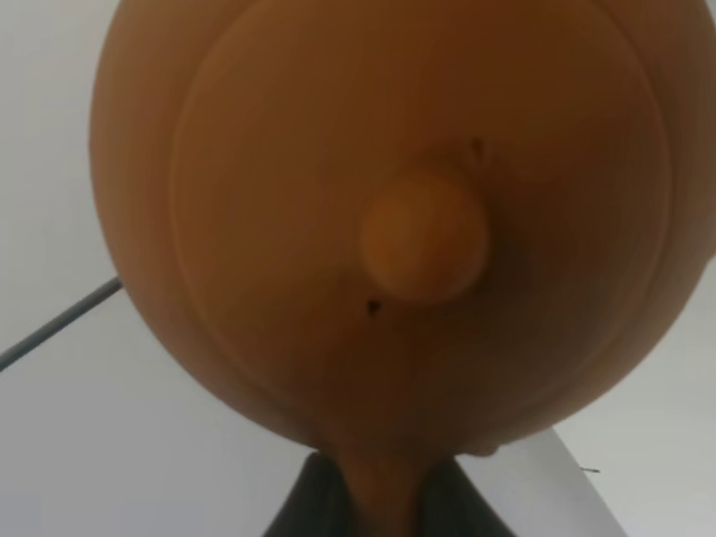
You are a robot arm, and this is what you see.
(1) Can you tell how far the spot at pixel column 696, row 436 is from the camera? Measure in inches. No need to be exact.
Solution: 11 in
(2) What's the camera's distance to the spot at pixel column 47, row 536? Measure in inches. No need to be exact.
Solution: 11 in
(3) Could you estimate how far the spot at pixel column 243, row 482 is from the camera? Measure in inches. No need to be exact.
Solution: 12 in
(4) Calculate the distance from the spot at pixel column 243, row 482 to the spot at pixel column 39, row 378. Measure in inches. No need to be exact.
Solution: 3 in
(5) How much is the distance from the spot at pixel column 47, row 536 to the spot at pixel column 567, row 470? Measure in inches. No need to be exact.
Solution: 8 in
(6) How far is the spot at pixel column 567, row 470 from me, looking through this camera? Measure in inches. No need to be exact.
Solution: 12 in
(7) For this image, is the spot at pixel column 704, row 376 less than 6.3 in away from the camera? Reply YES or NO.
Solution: NO
